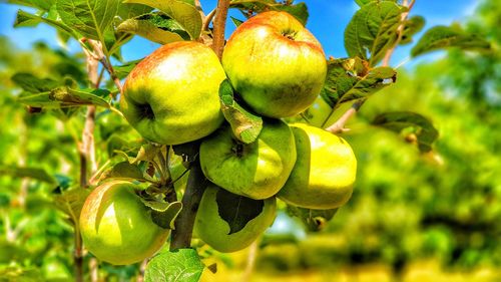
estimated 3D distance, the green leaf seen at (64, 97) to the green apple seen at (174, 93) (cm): 14.6
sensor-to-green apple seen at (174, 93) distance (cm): 62.9
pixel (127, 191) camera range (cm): 68.7
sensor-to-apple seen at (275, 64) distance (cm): 62.5
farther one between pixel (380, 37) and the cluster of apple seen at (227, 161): pixel (380, 37)
